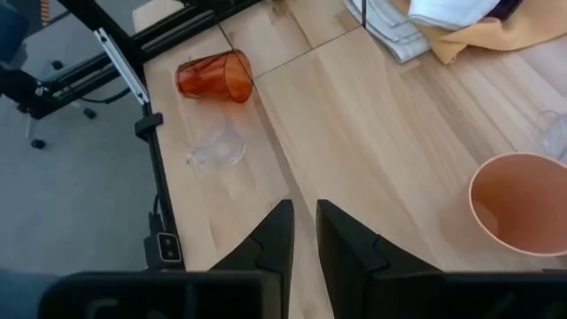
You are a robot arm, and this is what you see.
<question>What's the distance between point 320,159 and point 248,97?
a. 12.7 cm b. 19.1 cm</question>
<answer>b. 19.1 cm</answer>
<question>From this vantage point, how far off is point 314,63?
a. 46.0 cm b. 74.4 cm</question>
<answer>a. 46.0 cm</answer>
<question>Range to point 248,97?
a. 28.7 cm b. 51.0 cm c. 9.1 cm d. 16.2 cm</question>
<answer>b. 51.0 cm</answer>
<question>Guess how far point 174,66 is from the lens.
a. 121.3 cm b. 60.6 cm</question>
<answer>b. 60.6 cm</answer>
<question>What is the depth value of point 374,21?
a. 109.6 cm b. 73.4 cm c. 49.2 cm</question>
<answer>c. 49.2 cm</answer>
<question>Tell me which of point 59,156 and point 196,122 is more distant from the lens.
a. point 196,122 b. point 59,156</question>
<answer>b. point 59,156</answer>
